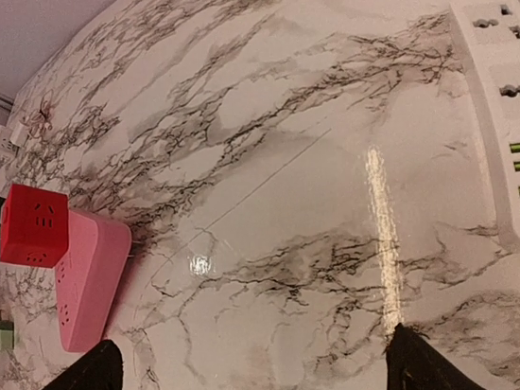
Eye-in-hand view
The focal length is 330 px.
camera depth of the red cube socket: 24cm
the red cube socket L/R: left
